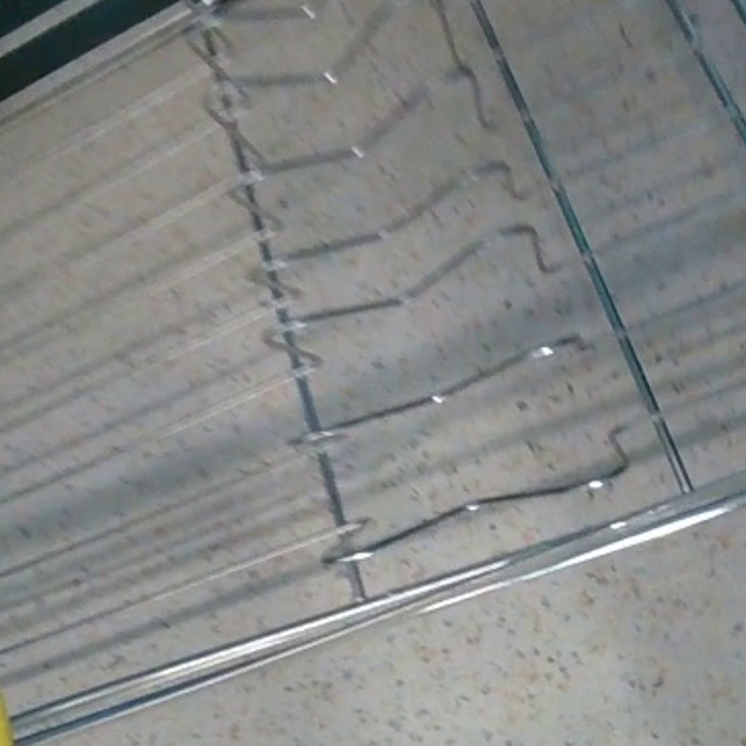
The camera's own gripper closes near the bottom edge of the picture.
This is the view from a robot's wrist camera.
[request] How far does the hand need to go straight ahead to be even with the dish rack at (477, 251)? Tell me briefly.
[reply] Approximately 9.4 inches.
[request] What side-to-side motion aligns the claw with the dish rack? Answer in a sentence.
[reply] It's 1.6 inches to the right.
